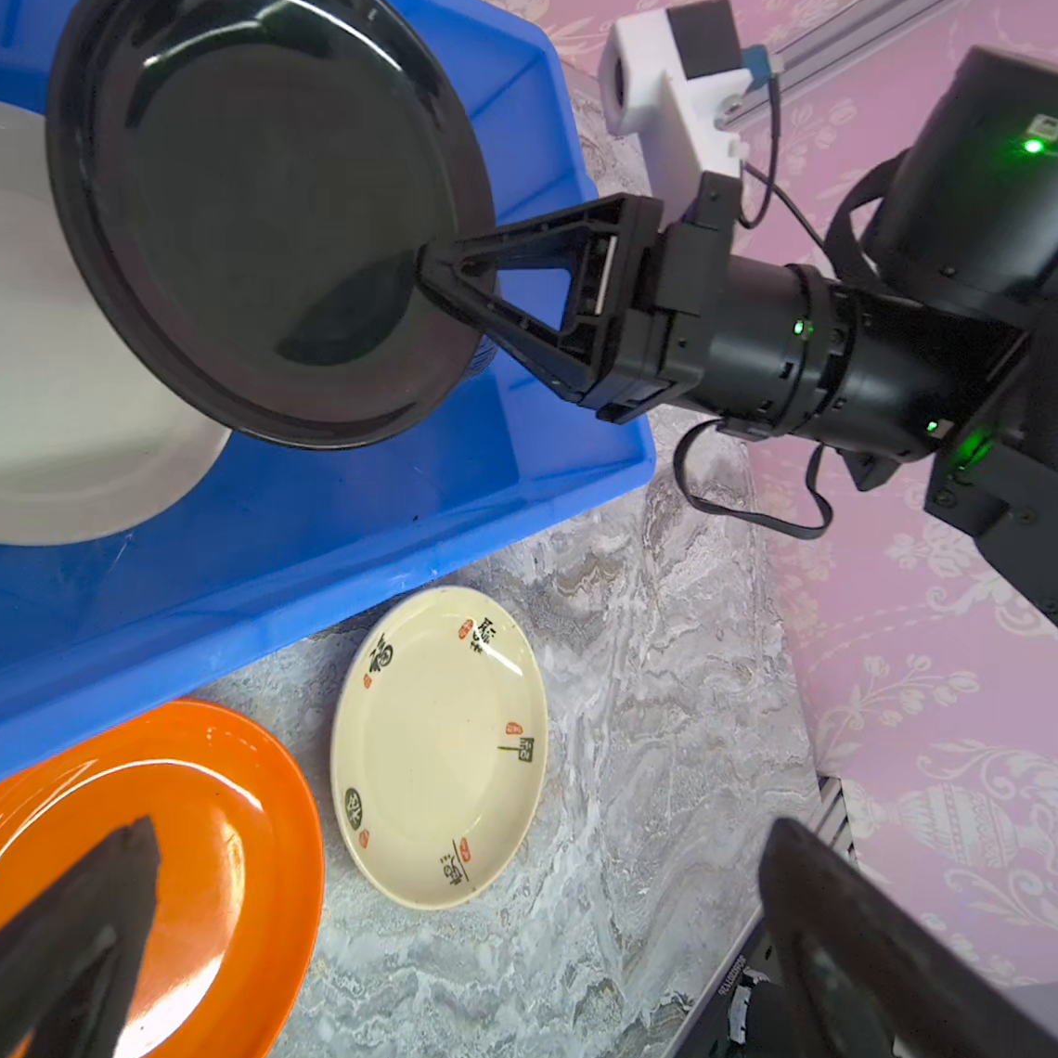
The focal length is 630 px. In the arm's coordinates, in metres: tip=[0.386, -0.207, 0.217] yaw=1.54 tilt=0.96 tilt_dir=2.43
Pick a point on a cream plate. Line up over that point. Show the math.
Cream plate: pixel (438, 745)
Going straight down, the gripper lands at: (108, 740)
Offset right in the picture ≈ 0.171 m
Offset up in the picture ≈ -0.019 m
Picture right, in the arm's axes = (cos(yaw), sin(yaw)) = (cos(1.54), sin(1.54)) = (0.031, 1.000)
Picture up, in the arm's axes = (-sin(yaw), cos(yaw)) = (-1.000, 0.031)
Move = offset right · picture right + offset up · picture up = 0.171 · (0.031, 1.000) + (-0.019) · (-1.000, 0.031) = (0.024, 0.170) m
Target = tip + move = (0.386, -0.207) + (0.024, 0.170) = (0.410, -0.037) m
Length of the move = √(0.024² + 0.170²) = 0.172 m
Lined up before the move (within 0.02 m)? 0.172 ≥ 0.02, so no
